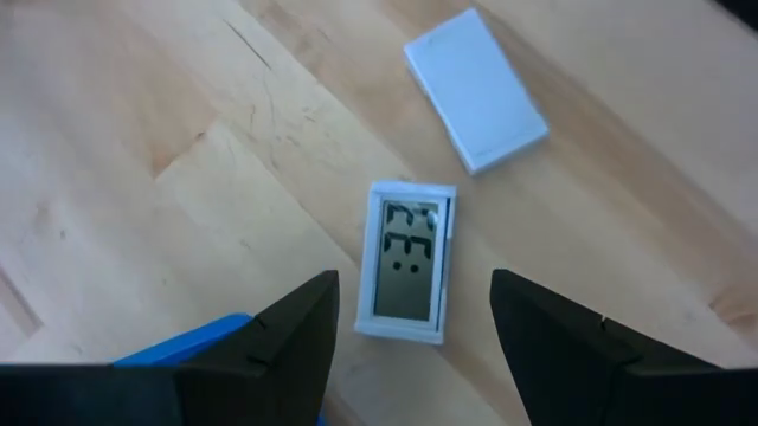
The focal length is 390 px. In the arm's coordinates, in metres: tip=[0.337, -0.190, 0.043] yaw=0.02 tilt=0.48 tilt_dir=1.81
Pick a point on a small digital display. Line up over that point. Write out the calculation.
Small digital display: pixel (409, 218)
Where the gripper would land: (420, 278)
Gap right in the picture ≈ -0.005 m
Gap up in the picture ≈ 0.024 m
Picture right, in the arm's axes = (cos(yaw), sin(yaw)) = (cos(0.02), sin(0.02)) = (1.000, 0.020)
Picture up, in the arm's axes = (-sin(yaw), cos(yaw)) = (-0.020, 1.000)
Move = gap right × picture right + gap up × picture up = -0.005 × (1.000, 0.020) + 0.024 × (-0.020, 1.000) = (-0.005, 0.024) m
Goal = tip + move = (0.337, -0.190) + (-0.005, 0.024) = (0.332, -0.166) m
Distance to move = √((-0.005)² + 0.024²) = 0.025 m
Lined up before moving (within 0.02 m)? 0.025 ≥ 0.02, so no
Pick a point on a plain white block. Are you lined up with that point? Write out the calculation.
Plain white block: pixel (467, 77)
Where the gripper would land: (420, 278)
Gap right in the picture ≈ 0.020 m
Gap up in the picture ≈ 0.079 m
Picture right, in the arm's axes = (cos(yaw), sin(yaw)) = (cos(0.02), sin(0.02)) = (1.000, 0.020)
Picture up, in the arm's axes = (-sin(yaw), cos(yaw)) = (-0.020, 1.000)
Move = gap right × picture right + gap up × picture up = 0.020 × (1.000, 0.020) + 0.079 × (-0.020, 1.000) = (0.018, 0.079) m
Goal = tip + move = (0.337, -0.190) + (0.018, 0.079) = (0.355, -0.111) m
Distance to move = √(0.018² + 0.079²) = 0.081 m
Lined up (within 0.02 m)? 0.081 ≥ 0.02, so no
